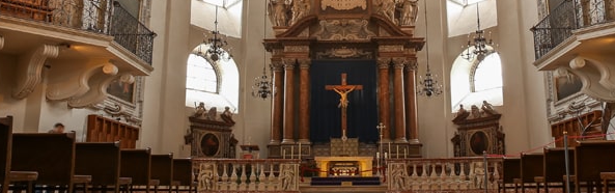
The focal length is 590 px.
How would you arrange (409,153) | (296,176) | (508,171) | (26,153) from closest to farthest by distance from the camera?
(26,153), (508,171), (296,176), (409,153)

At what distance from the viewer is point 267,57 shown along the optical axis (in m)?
19.4

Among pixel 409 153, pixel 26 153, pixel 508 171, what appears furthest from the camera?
pixel 409 153

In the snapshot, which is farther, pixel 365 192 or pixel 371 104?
pixel 371 104

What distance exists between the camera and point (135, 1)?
46.5 ft

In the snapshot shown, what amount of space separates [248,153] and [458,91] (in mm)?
7069

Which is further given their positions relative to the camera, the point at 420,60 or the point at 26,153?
the point at 420,60

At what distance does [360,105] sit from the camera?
18144 millimetres

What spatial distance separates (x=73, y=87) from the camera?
386 inches

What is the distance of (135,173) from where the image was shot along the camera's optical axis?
7.26 metres

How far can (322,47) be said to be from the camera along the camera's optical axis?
60.5 ft

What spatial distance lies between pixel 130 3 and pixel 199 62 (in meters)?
5.44

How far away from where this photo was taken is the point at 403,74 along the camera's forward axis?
1802 cm

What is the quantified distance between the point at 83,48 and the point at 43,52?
1.93 ft

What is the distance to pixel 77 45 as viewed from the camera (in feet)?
29.7

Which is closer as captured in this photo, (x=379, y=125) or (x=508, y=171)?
(x=508, y=171)

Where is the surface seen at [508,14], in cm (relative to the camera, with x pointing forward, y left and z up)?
(1654, -579, 237)

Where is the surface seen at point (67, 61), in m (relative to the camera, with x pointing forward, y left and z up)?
(9.93, 3.90, 0.57)

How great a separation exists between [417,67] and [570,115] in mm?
6081

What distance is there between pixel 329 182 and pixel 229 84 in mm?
6916

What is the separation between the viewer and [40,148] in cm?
520

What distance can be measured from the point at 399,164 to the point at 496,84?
7.91m

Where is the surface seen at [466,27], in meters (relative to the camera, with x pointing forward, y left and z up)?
(18.75, -5.15, 2.23)
